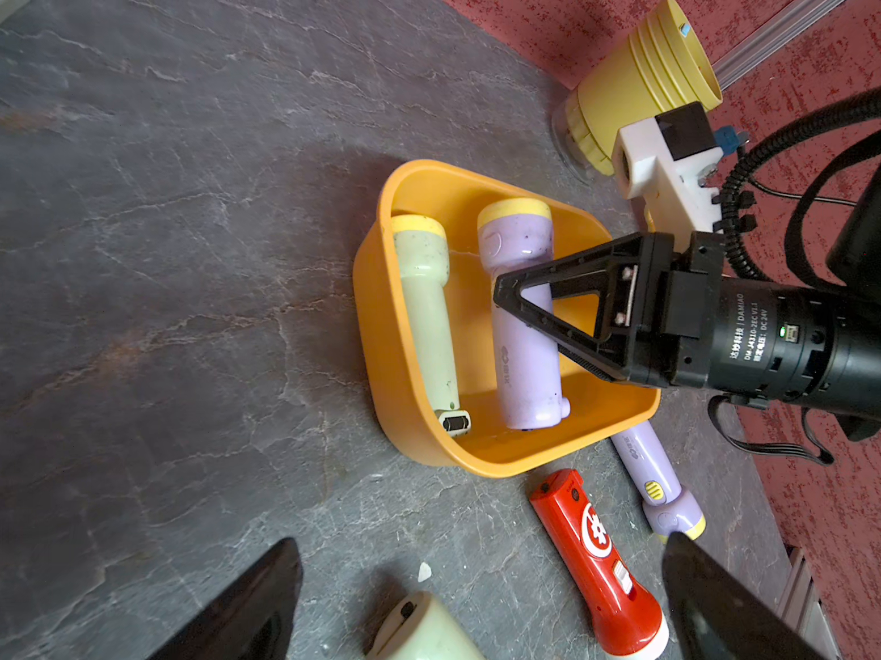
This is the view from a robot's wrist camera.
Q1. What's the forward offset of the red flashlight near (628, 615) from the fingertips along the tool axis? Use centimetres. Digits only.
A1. 8.3

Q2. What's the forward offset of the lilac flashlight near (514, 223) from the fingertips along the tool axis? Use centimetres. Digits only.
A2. 15.3

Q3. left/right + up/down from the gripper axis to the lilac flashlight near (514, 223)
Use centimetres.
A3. right 1.8 and up 4.5

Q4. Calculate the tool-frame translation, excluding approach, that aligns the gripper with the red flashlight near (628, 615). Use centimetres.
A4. right 9.5 and down 17.5

